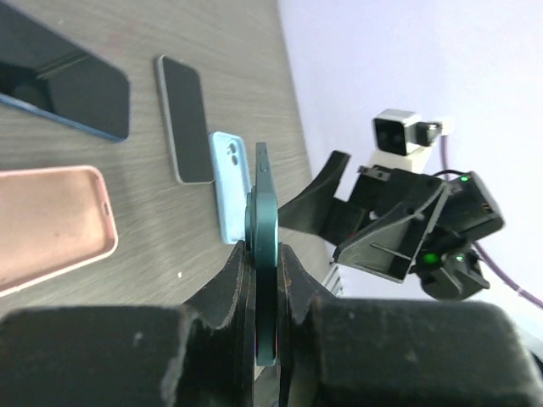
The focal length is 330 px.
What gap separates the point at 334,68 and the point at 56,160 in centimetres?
66.4

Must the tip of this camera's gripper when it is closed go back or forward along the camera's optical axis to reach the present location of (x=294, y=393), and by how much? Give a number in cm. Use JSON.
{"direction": "back", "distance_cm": 9.3}

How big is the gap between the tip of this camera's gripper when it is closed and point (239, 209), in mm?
331

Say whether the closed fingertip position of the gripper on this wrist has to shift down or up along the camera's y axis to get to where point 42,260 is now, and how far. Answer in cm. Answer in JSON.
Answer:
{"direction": "down", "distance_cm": 2.1}

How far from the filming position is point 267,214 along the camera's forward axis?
109 mm

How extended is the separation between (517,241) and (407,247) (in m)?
0.547

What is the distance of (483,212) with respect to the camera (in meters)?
0.342

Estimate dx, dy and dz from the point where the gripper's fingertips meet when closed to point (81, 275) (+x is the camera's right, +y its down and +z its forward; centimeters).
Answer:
(-14.6, 3.7, 10.8)

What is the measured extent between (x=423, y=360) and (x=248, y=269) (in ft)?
0.260

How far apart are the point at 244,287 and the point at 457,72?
2.479 ft

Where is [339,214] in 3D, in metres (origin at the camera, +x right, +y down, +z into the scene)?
(0.074, 0.011, 0.367)

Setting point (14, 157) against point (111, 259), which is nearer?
point (14, 157)

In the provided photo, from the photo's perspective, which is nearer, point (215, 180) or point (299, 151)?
point (215, 180)

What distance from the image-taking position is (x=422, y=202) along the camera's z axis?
0.288m

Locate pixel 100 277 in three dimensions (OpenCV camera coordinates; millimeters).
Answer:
(-141, 60, 272)

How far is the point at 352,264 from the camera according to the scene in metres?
0.273

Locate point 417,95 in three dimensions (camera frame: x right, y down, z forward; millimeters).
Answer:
(310, -236, 710)

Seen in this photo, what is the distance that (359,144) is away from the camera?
77.9 cm

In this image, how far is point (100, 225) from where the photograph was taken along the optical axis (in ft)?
0.917

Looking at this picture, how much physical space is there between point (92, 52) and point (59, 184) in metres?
0.123

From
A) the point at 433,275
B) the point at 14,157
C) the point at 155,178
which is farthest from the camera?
the point at 433,275

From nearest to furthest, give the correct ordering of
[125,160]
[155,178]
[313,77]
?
1. [125,160]
2. [155,178]
3. [313,77]

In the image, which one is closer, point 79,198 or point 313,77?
point 79,198

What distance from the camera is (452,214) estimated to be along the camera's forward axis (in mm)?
354

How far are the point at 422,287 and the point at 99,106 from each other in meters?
0.394

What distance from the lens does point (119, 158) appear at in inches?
12.08

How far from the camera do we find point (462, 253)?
14.97 inches
